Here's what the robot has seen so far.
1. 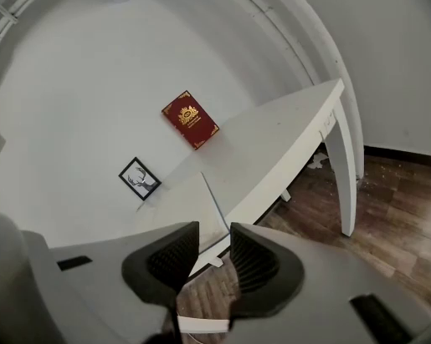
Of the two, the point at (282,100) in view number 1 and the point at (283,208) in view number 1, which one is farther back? the point at (283,208) in view number 1
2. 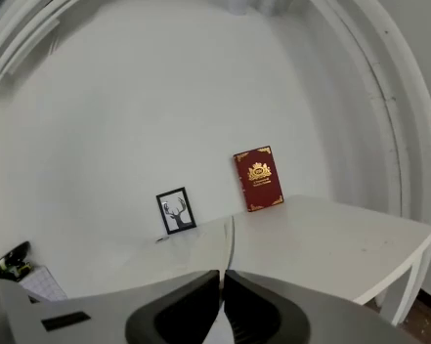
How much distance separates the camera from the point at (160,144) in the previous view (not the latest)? 632 mm
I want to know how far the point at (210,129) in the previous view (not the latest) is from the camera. 639 mm
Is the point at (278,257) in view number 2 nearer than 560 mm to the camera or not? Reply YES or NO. YES
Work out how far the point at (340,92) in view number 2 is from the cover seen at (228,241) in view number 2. 1045 mm
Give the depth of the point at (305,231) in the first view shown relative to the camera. 642 mm
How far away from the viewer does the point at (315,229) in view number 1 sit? 610 mm
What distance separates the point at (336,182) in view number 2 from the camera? 664 mm
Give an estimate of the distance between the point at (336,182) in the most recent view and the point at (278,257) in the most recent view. 694 mm
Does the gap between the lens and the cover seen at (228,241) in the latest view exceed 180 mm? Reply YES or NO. YES
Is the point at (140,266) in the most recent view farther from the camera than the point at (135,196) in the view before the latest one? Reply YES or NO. NO
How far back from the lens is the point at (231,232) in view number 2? 458 mm
